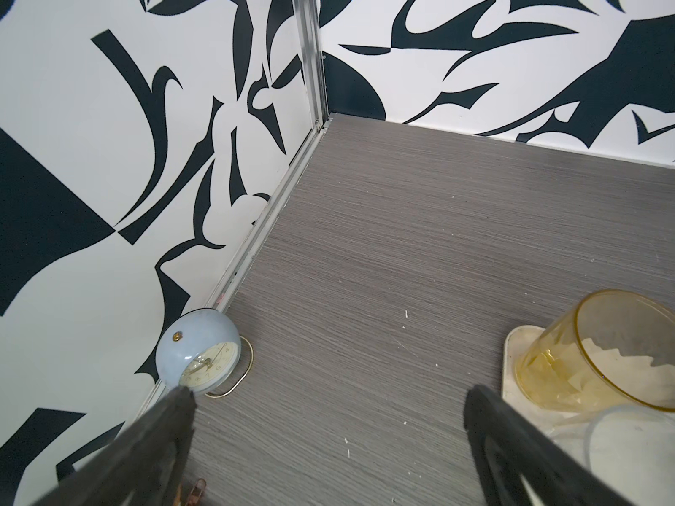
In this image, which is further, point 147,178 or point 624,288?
point 624,288

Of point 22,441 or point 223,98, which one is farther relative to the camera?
point 223,98

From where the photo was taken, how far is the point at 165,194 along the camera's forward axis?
0.337m

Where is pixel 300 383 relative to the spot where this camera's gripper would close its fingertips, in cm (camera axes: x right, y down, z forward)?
(-4.1, 10.2, 25.1)

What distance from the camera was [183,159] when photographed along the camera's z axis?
349mm

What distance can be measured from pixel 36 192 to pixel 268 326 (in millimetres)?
267

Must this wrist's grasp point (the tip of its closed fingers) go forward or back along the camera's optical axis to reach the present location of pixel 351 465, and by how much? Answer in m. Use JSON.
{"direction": "forward", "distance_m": 0.210}

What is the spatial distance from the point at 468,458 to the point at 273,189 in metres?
0.480

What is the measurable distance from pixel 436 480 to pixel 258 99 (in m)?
0.528

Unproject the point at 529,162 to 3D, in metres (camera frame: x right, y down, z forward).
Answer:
(0.336, -0.150, 0.515)

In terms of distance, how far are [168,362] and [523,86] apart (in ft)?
2.075

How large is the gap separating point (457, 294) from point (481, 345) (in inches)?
2.57

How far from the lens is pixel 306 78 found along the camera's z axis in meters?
0.565

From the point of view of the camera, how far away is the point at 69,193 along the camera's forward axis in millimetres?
237

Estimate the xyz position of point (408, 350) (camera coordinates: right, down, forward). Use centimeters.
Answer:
(8.7, 11.3, 36.1)

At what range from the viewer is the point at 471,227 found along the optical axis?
0.448 meters

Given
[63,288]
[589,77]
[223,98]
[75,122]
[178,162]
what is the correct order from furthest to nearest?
[589,77]
[223,98]
[178,162]
[63,288]
[75,122]

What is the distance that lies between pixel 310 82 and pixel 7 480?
668 mm

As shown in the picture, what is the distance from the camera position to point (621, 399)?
204mm

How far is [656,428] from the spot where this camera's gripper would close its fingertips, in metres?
0.246

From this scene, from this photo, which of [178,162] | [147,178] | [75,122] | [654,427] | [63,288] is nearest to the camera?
[654,427]

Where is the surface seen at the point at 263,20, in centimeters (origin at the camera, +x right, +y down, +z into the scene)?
(-11.3, -33.0, 41.4)

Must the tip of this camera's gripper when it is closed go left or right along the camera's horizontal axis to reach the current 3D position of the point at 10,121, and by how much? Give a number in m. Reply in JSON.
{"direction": "left", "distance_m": 0.231}

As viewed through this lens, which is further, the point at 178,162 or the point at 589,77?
the point at 589,77

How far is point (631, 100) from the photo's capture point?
0.450 meters

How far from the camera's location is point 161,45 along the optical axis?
0.278m

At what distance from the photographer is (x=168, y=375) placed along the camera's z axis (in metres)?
0.282
